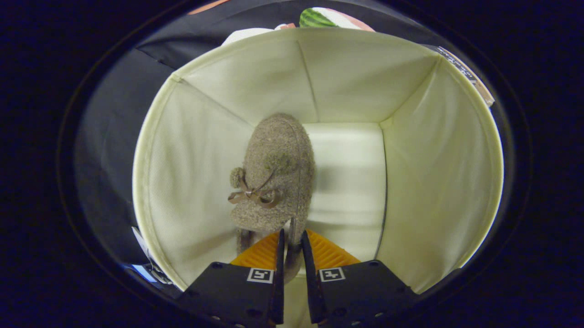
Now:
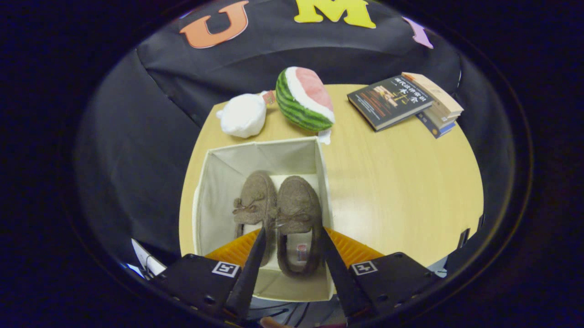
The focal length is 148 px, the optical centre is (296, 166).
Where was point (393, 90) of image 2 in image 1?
out of view
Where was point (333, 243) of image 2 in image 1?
on the gripper
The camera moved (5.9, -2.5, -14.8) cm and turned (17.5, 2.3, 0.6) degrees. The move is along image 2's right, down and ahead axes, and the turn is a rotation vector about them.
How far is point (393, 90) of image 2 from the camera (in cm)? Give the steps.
Same point in image 1: out of view, so can't triangulate
Depth by eye ~ 34.1 cm
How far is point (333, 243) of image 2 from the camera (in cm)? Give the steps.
Same point in image 1: it moves with the camera, so can't triangulate
Depth by eye ~ 10.7 cm
